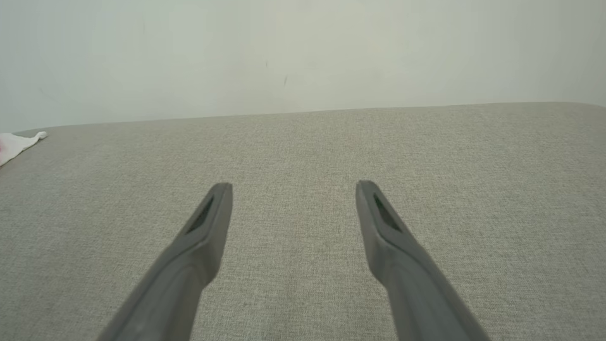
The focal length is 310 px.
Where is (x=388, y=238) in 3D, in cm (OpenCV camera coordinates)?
(2.3, 1.9, 8.4)

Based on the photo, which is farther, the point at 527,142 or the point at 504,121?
the point at 504,121

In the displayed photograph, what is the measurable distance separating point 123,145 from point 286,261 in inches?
12.47

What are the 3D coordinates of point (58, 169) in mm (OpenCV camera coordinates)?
(-296, -1, 370)

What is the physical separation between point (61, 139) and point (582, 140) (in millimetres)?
690

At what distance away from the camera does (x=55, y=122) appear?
74.8 cm

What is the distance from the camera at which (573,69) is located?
54.8 centimetres

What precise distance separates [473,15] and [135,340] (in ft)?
2.13

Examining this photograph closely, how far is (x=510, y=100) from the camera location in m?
0.59

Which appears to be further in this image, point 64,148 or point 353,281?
point 64,148

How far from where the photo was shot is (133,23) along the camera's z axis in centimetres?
61.2

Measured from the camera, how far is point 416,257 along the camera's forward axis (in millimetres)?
77

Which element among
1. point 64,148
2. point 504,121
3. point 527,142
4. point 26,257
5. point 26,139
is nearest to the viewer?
point 26,257

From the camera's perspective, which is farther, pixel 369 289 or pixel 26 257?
pixel 26 257

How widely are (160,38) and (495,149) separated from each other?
618 mm

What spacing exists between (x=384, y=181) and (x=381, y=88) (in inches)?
15.01

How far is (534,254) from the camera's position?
20.0cm

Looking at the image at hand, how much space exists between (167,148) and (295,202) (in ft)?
0.69

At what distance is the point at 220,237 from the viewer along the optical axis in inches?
3.74

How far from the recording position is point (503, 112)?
39.9cm

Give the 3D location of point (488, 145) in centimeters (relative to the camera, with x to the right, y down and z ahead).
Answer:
(19.3, -2.6, 31.9)

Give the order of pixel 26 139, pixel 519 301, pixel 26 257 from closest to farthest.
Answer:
pixel 519 301
pixel 26 257
pixel 26 139

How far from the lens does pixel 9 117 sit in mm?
760
